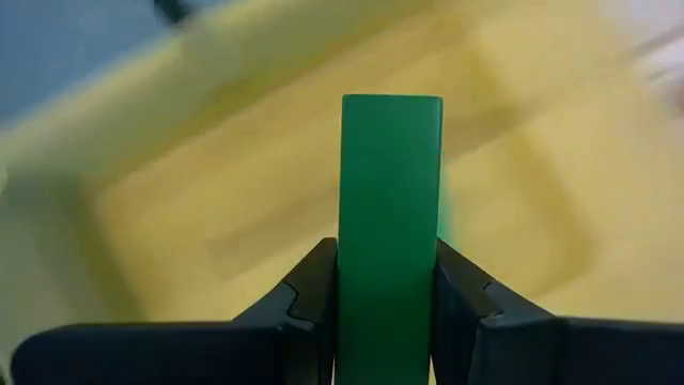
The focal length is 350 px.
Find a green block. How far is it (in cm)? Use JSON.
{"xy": [390, 122], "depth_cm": 7.9}
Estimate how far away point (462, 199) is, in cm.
18.4
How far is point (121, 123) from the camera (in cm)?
17.1
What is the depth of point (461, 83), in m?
0.19
